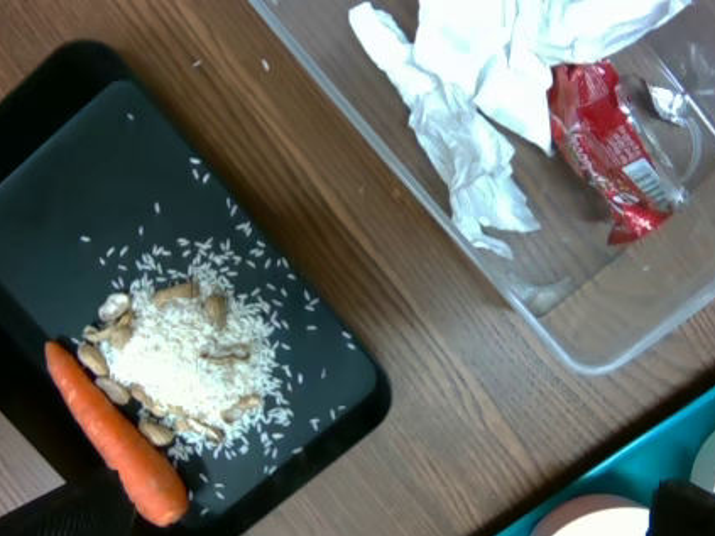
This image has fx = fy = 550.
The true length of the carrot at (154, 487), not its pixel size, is 13.0 centimetres.
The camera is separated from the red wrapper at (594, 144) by 30.9 centimetres.
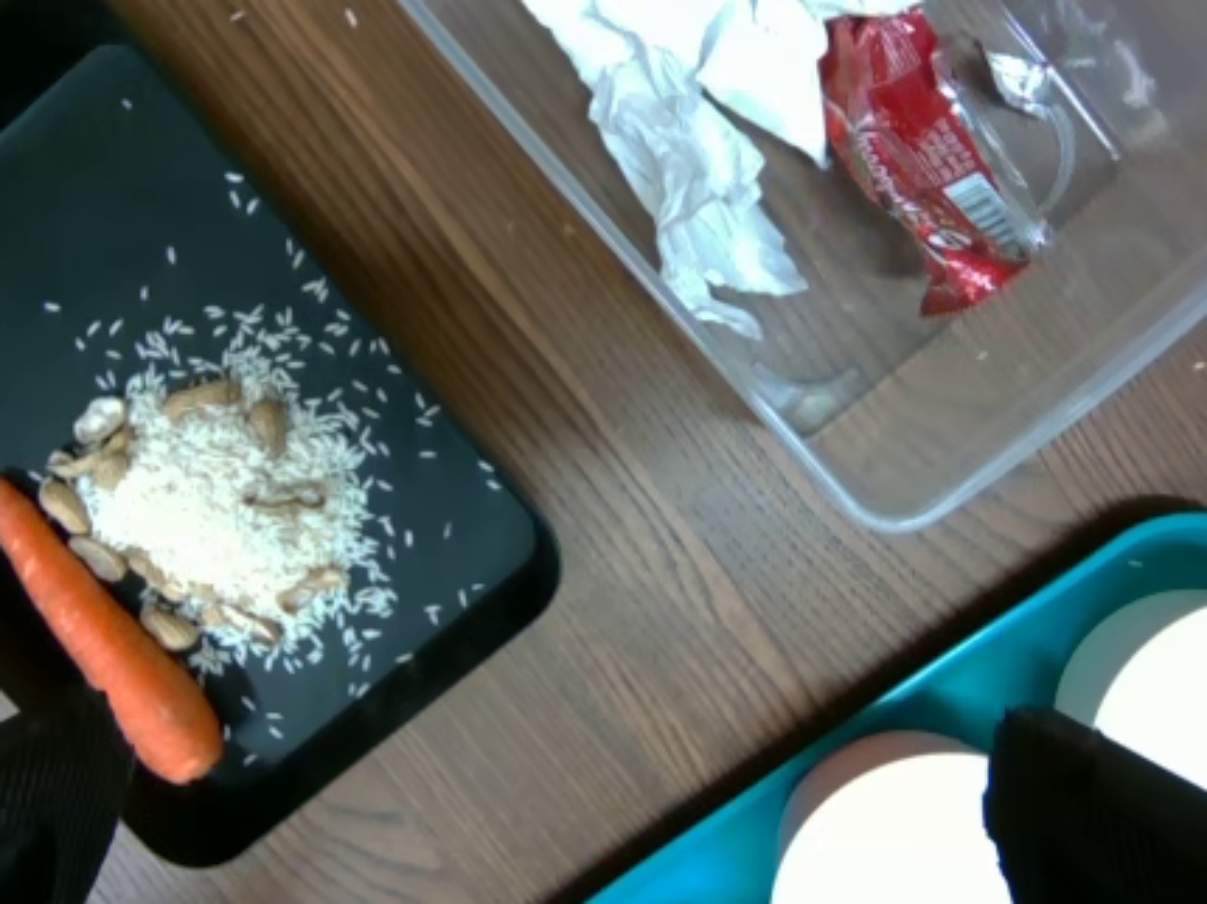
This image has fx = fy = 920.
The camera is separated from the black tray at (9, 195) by 33.1 centimetres.
